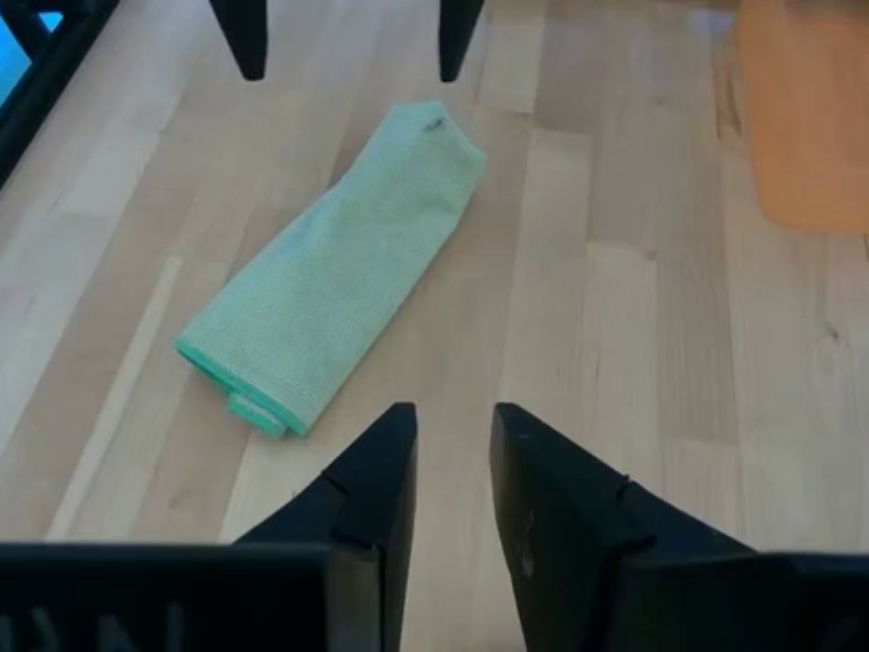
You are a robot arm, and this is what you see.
Length of the green towel, in cm? Just the number.
23.0

Depth of the green towel from the viewer, in cm? Just the number.
35.3

The green towel: how wide, in cm? Just the number.
8.8

